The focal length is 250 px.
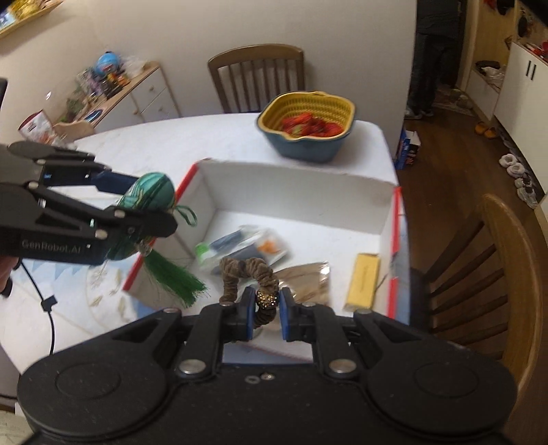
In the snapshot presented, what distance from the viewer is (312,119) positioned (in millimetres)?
454

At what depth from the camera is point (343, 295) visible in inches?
12.05

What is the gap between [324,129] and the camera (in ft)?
1.433

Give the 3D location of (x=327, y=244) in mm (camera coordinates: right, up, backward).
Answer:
(73, -7, -347)

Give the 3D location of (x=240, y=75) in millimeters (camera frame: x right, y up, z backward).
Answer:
(-146, 727, -957)

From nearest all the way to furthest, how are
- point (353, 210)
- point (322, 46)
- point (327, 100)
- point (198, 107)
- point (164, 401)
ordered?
point (164, 401) < point (353, 210) < point (327, 100) < point (322, 46) < point (198, 107)

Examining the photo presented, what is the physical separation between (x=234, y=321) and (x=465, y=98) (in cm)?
262.1

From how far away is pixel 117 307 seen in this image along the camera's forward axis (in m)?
0.345

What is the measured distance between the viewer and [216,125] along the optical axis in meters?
0.603

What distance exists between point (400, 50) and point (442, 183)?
0.793 metres

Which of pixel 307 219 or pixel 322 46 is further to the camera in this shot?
pixel 322 46

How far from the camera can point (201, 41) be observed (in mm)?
873

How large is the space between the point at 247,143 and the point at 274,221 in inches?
9.41

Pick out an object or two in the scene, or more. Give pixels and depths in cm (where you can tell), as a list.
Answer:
- clear packet [240,250]
- yellow carton [363,281]: 28.8 cm
- tan crinkled wrapper [305,277]: 31.7 cm

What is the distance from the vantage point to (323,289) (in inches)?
12.13

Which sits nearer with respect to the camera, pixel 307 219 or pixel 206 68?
pixel 307 219

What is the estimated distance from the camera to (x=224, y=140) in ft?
1.810

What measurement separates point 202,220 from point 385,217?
0.830 feet
